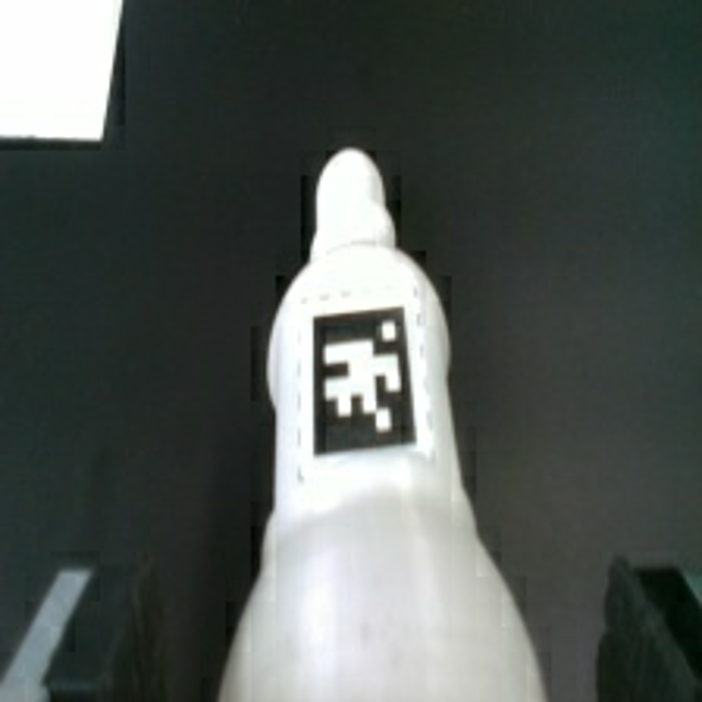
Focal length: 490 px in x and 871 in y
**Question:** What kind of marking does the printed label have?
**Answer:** It has a blocky white pattern on a black background, with a dashed line around it.

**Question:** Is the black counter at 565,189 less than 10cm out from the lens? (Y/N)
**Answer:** N

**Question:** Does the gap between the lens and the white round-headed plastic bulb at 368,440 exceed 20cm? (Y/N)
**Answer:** N

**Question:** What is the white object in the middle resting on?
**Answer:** It is resting on a dark, nearly black surface.

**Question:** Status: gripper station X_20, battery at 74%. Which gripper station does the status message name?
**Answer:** The status message names gripper station X_20.

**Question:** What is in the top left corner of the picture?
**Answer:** A bright white flat shape with straight edges

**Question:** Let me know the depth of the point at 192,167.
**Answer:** Depth: 16.6cm.

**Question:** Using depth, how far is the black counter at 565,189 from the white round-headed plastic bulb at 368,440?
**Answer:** About 12.1cm.

